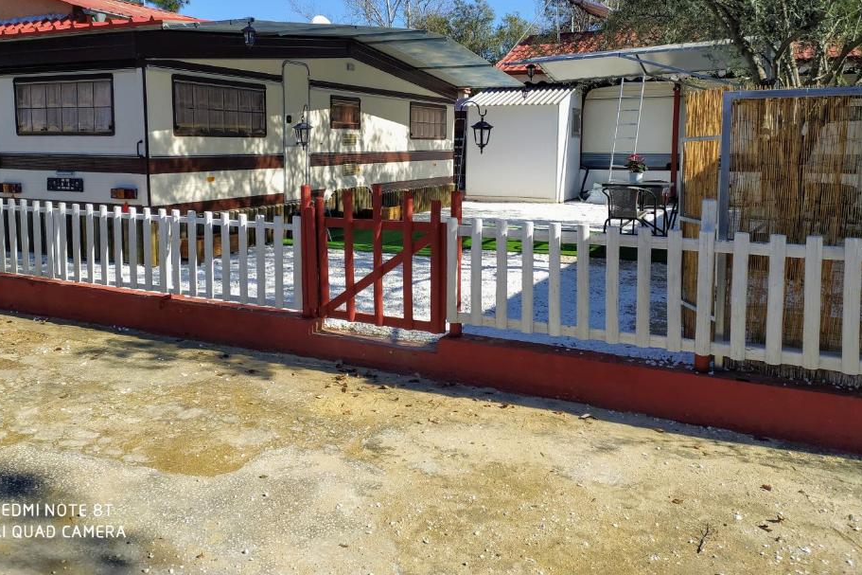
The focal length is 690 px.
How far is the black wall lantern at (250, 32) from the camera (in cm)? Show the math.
Opposite edges: (248, 18), (253, 46)
Real size ≈ 30.8 cm
Apparent size = √((253 - 248)² + (46 - 18)²) = 28 px
Distance = focal length · real size / apparent size = 690 · 30.8 / 28 = 759.0 cm
